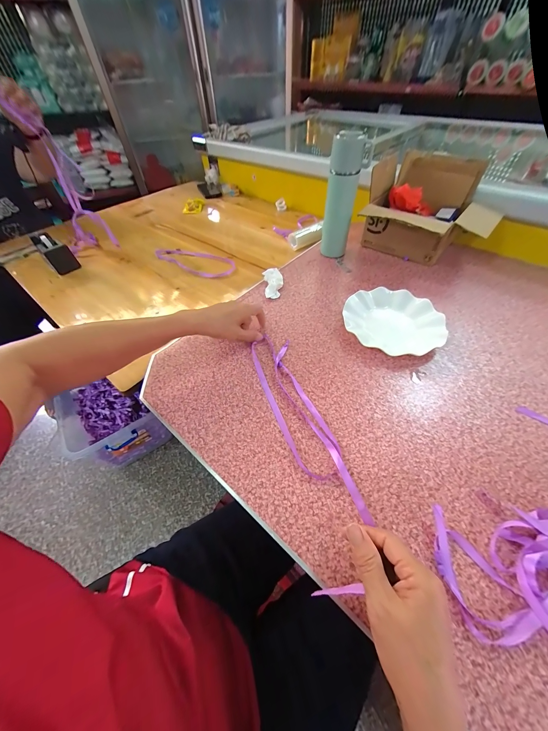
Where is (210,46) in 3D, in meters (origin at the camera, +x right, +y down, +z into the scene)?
(-0.266, -1.327, 1.031)

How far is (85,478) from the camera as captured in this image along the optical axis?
1020mm

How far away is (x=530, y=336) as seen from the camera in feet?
1.521

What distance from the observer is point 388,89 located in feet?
4.537

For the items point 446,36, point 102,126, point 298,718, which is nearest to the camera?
point 298,718

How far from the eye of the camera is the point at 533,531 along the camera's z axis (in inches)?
10.95

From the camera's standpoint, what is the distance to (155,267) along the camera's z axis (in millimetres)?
705

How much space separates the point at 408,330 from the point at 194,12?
1394mm

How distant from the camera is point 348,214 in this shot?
58.8 centimetres

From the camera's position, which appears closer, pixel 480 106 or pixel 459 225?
pixel 459 225

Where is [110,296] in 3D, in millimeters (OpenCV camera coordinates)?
(-440, -187, 670)

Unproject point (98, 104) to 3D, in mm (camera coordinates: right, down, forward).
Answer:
(-1103, -1642, 1559)

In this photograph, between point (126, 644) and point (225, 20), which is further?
point (225, 20)

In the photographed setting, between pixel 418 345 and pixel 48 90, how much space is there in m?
2.855

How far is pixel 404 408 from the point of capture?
38.4cm

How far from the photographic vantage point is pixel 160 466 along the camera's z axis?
3.460 ft

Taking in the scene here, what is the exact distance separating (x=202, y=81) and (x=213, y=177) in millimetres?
476

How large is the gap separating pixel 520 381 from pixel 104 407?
1274 millimetres

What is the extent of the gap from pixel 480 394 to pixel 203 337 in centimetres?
49.2

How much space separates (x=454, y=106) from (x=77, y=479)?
8.304 feet

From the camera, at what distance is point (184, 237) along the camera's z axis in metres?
0.858

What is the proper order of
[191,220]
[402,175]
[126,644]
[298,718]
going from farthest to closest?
[191,220], [402,175], [298,718], [126,644]

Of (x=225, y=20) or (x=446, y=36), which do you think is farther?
(x=225, y=20)
